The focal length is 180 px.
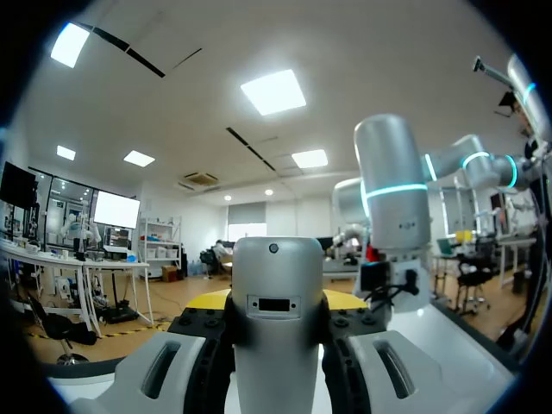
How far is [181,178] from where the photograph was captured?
4.015 meters

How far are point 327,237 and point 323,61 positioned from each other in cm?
410.7

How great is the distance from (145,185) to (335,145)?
471.4 cm

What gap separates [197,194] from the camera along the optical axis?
5050 millimetres

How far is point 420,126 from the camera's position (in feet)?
6.643

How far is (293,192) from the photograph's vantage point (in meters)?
5.190

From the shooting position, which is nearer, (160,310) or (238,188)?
(160,310)

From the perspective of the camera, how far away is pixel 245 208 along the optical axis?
5743mm

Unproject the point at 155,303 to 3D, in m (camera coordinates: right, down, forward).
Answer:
(-1.939, 1.398, 2.105)

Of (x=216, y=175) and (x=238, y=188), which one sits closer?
(x=216, y=175)

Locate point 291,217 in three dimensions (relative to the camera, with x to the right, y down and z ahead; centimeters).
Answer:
(31.2, 12.5, 526.6)

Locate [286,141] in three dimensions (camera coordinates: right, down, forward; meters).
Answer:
(0.108, -1.203, 2.870)

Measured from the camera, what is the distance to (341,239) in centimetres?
171.7

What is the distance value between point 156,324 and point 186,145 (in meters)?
2.771

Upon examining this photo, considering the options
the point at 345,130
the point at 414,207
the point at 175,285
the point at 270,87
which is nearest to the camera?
the point at 414,207

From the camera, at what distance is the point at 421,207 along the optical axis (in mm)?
181

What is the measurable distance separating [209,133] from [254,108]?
87.8 centimetres

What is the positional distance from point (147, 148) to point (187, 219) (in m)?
2.772

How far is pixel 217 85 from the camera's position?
1.611 m

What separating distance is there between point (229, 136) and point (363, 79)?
2107 millimetres

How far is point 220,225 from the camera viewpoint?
19.192 feet

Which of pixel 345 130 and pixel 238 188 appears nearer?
pixel 345 130

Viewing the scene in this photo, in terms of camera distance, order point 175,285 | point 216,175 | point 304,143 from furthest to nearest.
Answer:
point 216,175
point 175,285
point 304,143
